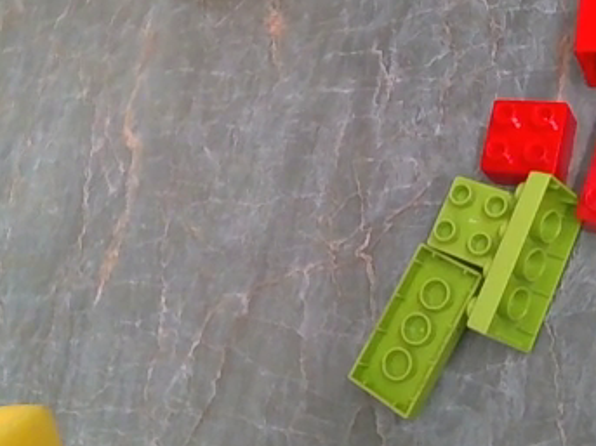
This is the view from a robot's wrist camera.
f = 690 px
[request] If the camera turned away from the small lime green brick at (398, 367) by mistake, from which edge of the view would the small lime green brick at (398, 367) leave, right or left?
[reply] right
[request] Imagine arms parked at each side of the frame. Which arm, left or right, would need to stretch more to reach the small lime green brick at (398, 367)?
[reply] left
